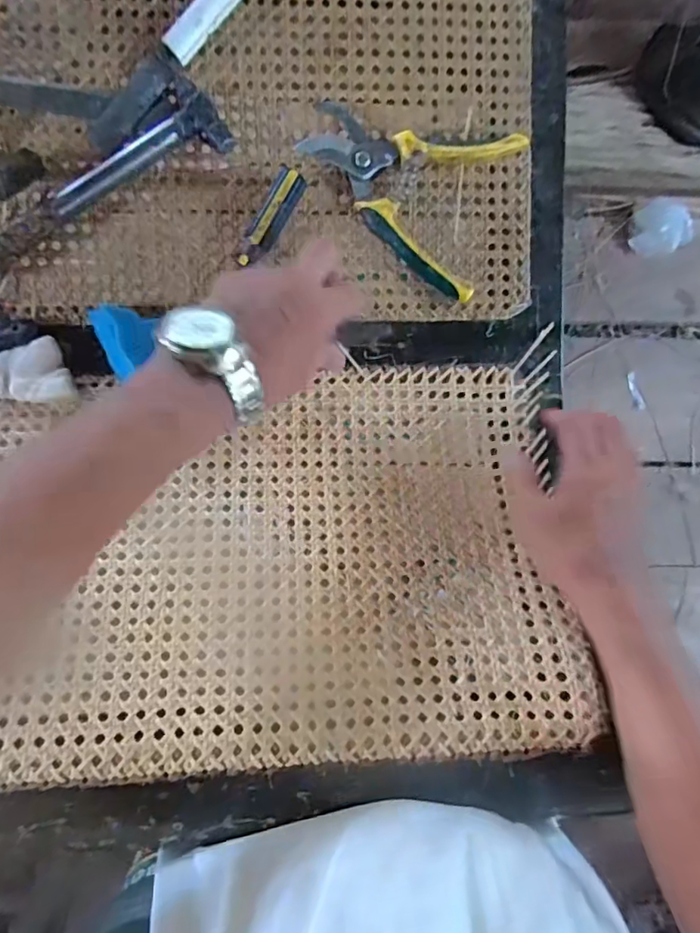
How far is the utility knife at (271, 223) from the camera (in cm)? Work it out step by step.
Opposite edges: (297, 170), (243, 267)
True size across the view ≈ 9.0 cm
Size in pixels = √((297 - 243)² + (267 - 170)²) = 111 px
Focal length ≈ 520 px
Depth = focal length × true size / size in pixels = 520 × 9.0 / 111 = 42.2 cm
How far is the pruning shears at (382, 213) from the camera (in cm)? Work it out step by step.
Opposite edges: (318, 104), (466, 303)
True size across the view ≈ 20.4 cm
Size in pixels = √((466 - 318)² + (303 - 104)²) = 248 px
Depth = focal length × true size / size in pixels = 520 × 20.4 / 248 = 42.8 cm
